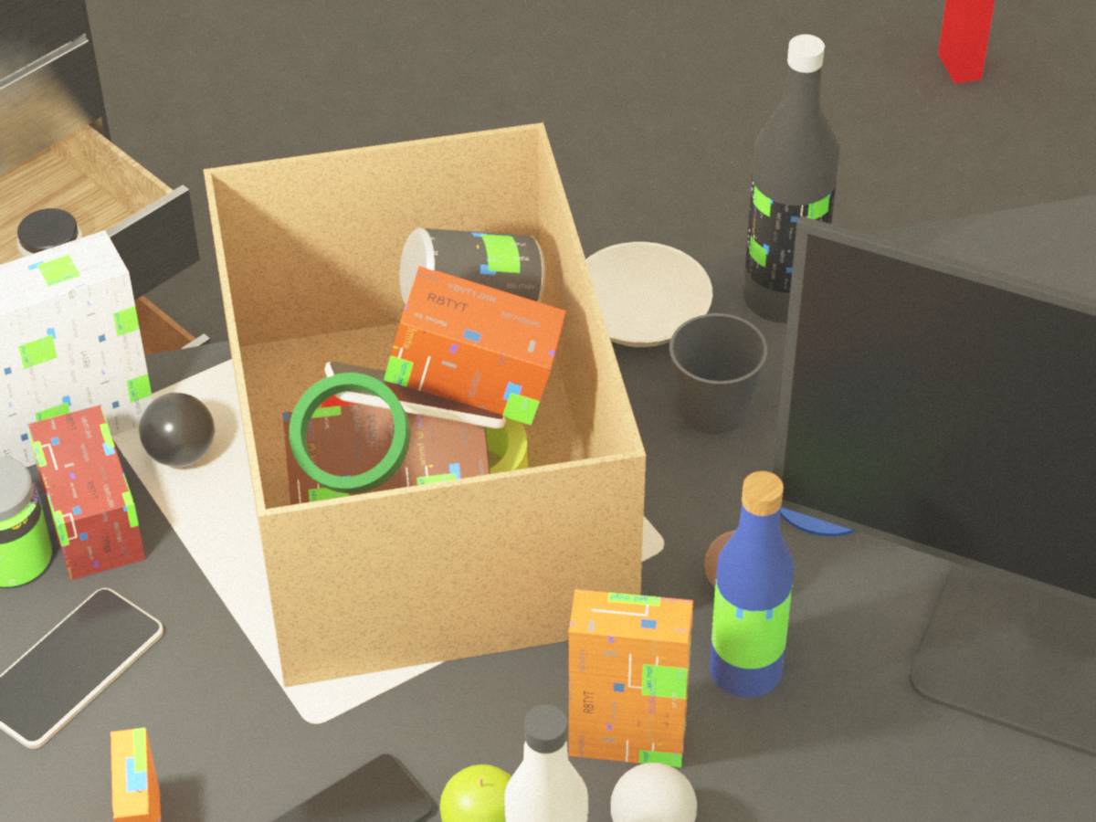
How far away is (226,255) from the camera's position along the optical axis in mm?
2136

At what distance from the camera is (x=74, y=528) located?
199.6 centimetres

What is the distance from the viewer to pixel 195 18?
3.917 metres

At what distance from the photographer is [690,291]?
88.61 inches

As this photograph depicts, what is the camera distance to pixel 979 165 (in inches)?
144.18

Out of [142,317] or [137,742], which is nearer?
[137,742]

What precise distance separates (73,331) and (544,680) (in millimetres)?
503

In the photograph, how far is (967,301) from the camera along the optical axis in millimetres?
1735

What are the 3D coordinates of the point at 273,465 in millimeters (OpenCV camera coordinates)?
(-245, 48, 2124)

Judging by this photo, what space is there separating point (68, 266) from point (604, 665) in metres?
0.590

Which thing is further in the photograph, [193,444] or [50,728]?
[193,444]

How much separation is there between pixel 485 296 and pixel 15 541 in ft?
1.456

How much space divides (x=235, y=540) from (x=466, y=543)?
0.935 feet

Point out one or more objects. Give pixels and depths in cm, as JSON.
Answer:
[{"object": "ball", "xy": [176, 429], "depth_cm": 207.9}]

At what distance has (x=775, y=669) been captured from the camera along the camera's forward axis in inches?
76.47

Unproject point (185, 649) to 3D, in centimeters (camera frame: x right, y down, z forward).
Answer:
(-30.3, 20.0, 199.1)

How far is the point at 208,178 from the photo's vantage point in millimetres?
2058

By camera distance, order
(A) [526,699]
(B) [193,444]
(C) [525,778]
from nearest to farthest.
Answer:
(C) [525,778]
(A) [526,699]
(B) [193,444]
